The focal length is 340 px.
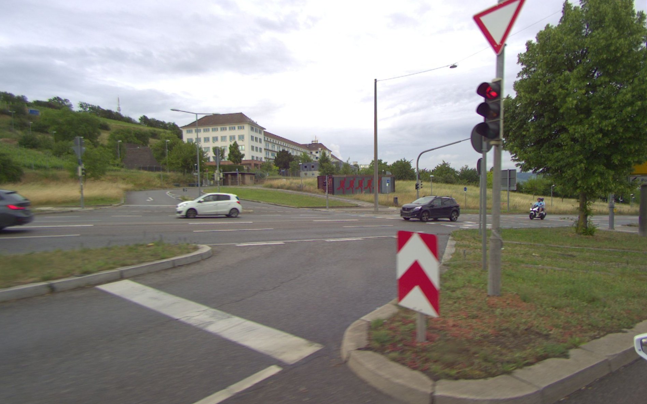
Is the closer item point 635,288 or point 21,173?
point 635,288

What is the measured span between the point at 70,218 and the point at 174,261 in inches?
499

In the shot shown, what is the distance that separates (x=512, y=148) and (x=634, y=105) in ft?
14.5

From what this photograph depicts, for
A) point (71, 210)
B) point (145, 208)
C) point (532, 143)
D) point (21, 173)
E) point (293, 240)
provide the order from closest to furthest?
point (293, 240) → point (532, 143) → point (71, 210) → point (145, 208) → point (21, 173)

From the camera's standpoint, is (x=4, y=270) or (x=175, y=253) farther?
(x=175, y=253)

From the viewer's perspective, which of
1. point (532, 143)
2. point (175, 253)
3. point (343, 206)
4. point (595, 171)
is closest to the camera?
point (175, 253)

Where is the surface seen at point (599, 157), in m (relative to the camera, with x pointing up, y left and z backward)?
(1.63, -10.43, -12.70)

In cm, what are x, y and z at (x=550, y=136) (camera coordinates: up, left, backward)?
(263, -957, -1418)

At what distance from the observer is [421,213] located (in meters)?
20.2

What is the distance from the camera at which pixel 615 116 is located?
39.0 ft

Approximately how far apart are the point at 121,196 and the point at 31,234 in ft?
77.7

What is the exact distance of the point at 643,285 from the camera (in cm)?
575

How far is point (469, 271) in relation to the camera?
6332 mm

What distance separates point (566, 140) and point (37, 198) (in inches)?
738

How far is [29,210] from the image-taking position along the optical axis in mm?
10877

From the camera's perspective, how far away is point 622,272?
685 cm

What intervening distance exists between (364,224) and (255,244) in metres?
6.99

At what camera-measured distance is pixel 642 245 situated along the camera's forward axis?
10995mm

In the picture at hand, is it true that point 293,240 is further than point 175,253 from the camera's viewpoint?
Yes

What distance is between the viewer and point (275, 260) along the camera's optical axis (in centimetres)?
741

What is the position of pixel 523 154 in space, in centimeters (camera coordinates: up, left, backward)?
(192, -846, -1423)

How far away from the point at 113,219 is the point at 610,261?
18275mm

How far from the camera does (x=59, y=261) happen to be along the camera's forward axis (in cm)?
627
